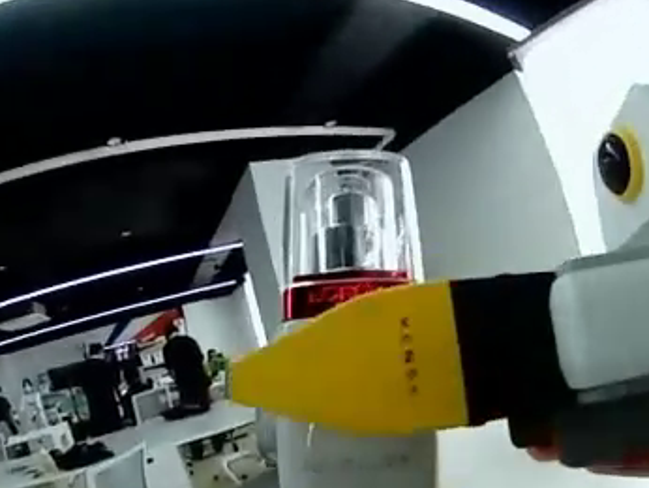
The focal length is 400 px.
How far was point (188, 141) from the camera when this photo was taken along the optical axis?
2.765m

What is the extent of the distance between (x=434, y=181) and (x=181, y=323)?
3805mm

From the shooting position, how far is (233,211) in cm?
365.2

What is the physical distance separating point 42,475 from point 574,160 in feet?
13.168

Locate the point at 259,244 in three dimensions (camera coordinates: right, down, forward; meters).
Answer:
(-0.528, -0.001, 3.216)

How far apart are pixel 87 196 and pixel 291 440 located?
11.973 ft

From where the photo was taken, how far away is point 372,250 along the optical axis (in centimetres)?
10.3

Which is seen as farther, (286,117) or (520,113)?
(286,117)

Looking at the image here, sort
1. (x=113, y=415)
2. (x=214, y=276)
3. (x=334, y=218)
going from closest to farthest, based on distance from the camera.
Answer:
(x=334, y=218) < (x=113, y=415) < (x=214, y=276)

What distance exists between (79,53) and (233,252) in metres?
4.264

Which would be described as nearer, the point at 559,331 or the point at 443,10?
the point at 559,331

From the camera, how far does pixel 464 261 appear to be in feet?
10.115

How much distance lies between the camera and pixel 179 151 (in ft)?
9.769

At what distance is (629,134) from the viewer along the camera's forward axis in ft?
0.352

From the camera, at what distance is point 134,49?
1.922 m

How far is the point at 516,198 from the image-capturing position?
2603 millimetres

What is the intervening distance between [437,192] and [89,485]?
3.179 meters

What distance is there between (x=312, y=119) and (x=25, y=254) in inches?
128.76

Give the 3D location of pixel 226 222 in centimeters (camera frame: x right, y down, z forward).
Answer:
(-119.4, -28.6, 472.5)

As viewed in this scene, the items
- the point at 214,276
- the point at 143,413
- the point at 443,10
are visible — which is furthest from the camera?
the point at 214,276

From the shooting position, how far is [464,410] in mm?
62

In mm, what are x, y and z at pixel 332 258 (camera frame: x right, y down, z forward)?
(2, 4, 102)

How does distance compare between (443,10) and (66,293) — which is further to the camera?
(66,293)
